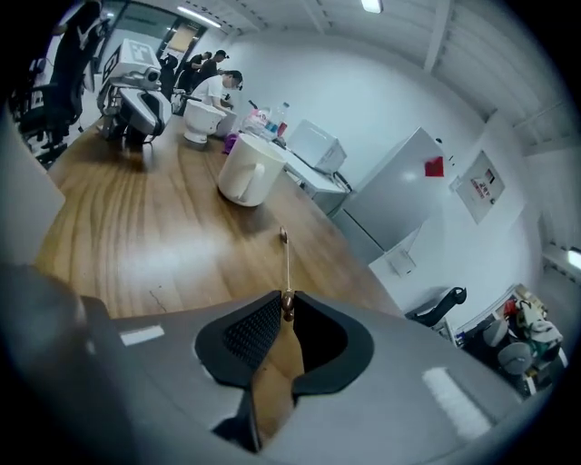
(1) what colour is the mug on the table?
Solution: Off-white
(2) Estimate the camera's range to the point at (309, 115). Tell me briefly.
Solution: Roughly 1351 mm.
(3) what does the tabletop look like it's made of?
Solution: It looks like wood or a wood-grain laminate.
(4) How far apart, point to point, are the thin metal spoon at pixel (284, 236) and the point at (361, 152)? Tell me briefly.
Solution: Roughly 1455 mm in a straight line.
(5) Which sits closer to the camera, the thin metal spoon at pixel (284, 236) or the point at (175, 297), in this frame? Tell me briefly.
Solution: That's the point at (175, 297).
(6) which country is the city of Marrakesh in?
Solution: Morocco
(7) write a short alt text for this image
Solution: Tilted fisheye view of a gripper holding a thin utensil at a table, with people in the background.
